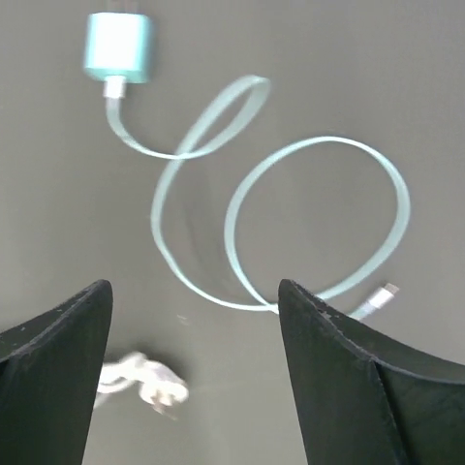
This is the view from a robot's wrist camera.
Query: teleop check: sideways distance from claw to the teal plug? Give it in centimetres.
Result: left 5.9 cm
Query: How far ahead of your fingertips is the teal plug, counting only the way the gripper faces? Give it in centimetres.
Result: roughly 21.5 cm
